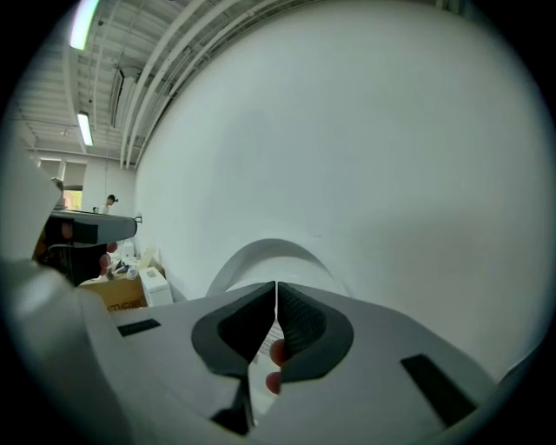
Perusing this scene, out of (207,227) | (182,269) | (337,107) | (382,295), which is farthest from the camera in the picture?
(182,269)

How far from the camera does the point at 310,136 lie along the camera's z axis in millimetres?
268

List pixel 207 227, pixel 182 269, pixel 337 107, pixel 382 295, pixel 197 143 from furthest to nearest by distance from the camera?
pixel 182 269, pixel 197 143, pixel 207 227, pixel 337 107, pixel 382 295

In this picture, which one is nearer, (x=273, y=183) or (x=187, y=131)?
(x=273, y=183)

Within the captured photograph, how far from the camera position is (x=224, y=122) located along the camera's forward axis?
1.438 ft

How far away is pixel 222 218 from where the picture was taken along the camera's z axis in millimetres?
410

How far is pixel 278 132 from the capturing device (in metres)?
0.31

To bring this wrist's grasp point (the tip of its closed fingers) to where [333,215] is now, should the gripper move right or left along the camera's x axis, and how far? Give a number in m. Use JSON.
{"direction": "right", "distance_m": 0.115}

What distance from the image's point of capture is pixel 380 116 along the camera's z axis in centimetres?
18.9

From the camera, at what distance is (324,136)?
253 millimetres

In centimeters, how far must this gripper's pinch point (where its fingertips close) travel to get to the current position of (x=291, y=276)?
14.6

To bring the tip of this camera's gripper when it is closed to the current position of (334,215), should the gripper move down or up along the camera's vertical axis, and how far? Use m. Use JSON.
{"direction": "up", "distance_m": 0.062}

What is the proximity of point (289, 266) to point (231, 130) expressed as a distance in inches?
19.13

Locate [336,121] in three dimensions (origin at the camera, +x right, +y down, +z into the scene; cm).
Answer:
(13.1, -22.0, 23.8)

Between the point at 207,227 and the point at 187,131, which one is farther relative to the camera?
the point at 187,131

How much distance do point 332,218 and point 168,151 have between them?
4.167 feet

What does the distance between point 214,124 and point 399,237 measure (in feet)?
2.43

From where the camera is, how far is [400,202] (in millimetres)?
183

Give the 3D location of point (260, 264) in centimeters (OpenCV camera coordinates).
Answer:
(-3.8, 9.7, 27.3)

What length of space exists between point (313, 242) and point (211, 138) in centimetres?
57.7

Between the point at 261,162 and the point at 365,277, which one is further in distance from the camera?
the point at 261,162

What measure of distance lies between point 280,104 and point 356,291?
0.50m

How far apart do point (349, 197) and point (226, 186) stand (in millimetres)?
359

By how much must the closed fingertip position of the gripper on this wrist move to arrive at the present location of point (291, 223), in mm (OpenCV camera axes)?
(37, -44, 182)

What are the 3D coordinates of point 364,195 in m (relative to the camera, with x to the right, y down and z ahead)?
(0.161, -0.044, 0.216)

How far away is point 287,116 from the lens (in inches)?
11.78

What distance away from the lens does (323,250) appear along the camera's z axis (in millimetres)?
250
